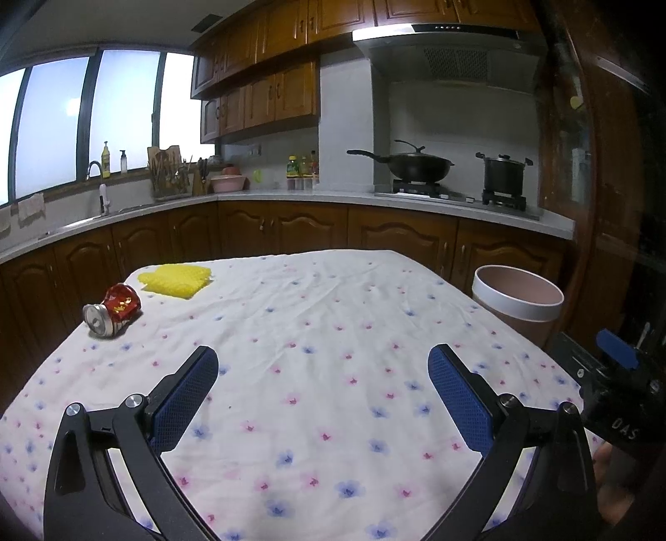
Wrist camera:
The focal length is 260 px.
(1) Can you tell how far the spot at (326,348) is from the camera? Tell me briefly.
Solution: Estimated at 282 millimetres.
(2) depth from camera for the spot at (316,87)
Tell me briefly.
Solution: Roughly 1203 millimetres.
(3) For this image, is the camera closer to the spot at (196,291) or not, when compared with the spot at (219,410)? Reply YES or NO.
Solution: NO
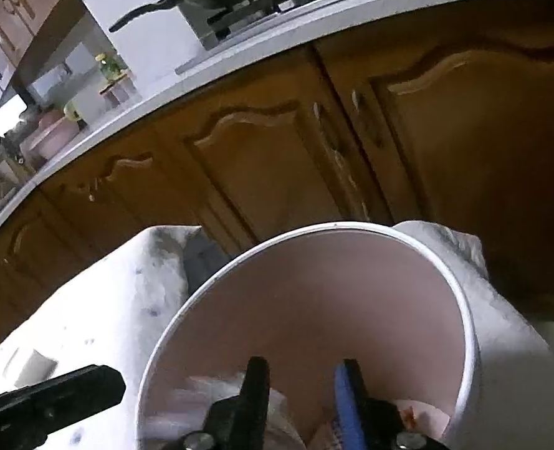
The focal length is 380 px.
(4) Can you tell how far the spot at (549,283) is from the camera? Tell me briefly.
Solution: Estimated at 643 millimetres.
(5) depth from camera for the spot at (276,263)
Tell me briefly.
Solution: Roughly 279 millimetres.
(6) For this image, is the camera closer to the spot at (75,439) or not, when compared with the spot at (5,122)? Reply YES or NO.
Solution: YES
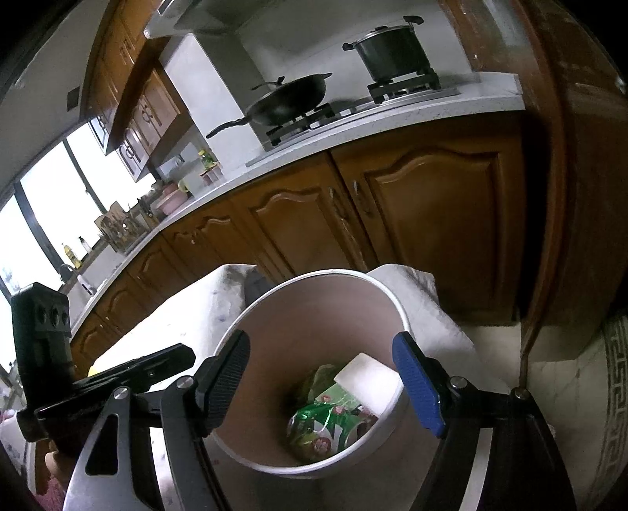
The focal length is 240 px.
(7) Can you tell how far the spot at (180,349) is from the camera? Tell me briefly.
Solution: Estimated at 148 millimetres.
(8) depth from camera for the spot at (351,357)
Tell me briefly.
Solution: Roughly 318 millimetres.
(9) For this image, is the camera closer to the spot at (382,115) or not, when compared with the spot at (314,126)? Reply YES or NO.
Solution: YES
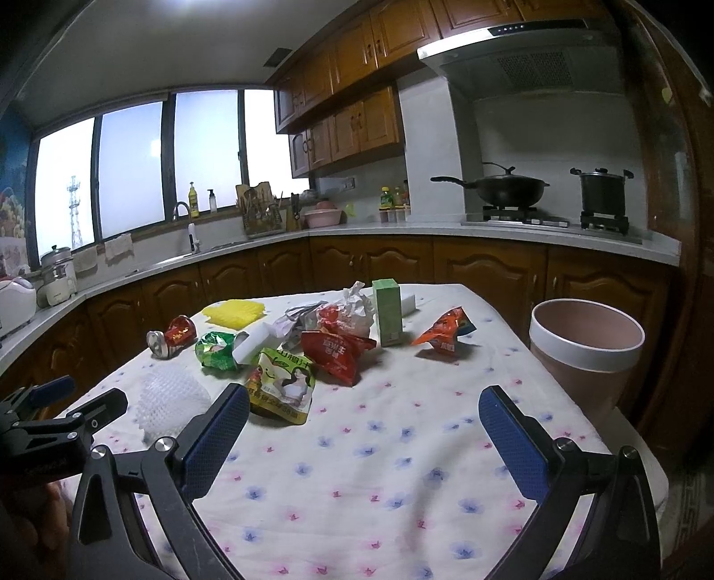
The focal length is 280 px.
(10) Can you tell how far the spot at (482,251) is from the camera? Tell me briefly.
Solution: Estimated at 892 millimetres.
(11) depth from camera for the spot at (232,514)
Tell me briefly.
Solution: Roughly 143 millimetres.
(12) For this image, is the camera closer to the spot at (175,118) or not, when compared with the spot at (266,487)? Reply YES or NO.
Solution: NO
